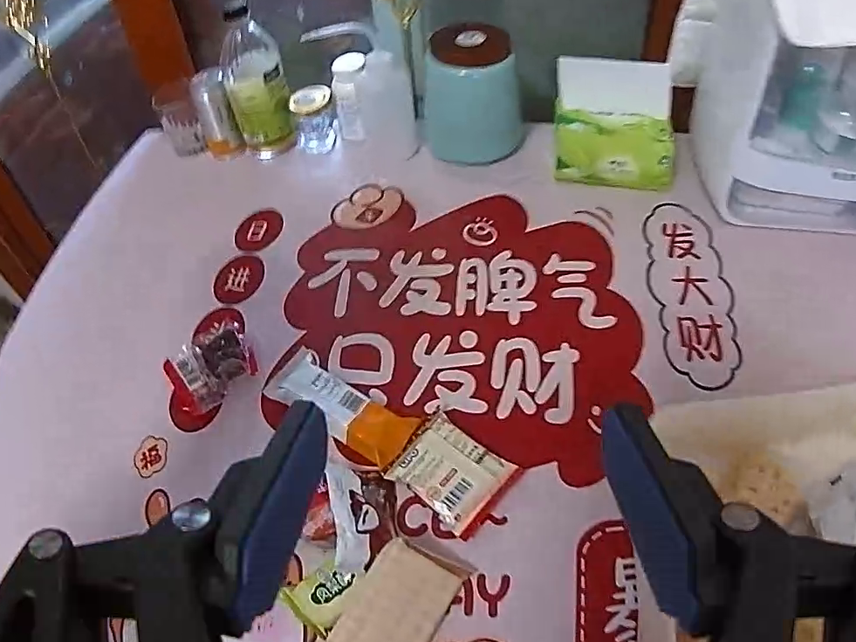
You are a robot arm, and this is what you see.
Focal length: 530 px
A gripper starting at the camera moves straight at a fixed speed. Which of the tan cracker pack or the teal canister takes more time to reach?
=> The teal canister.
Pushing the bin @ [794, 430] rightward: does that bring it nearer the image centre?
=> No.
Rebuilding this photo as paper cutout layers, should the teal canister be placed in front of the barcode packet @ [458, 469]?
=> No.
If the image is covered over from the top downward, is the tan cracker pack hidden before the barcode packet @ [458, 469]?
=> No.
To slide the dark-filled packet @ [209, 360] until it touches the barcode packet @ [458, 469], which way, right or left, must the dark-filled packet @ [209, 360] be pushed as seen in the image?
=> Right.
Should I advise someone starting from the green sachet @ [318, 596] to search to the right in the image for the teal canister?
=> Yes.
